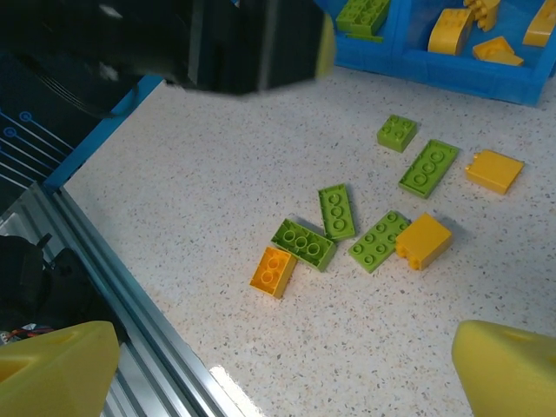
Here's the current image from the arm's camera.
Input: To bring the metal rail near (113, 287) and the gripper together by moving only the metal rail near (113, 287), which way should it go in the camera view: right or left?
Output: right
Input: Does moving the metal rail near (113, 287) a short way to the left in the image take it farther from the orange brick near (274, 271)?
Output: yes
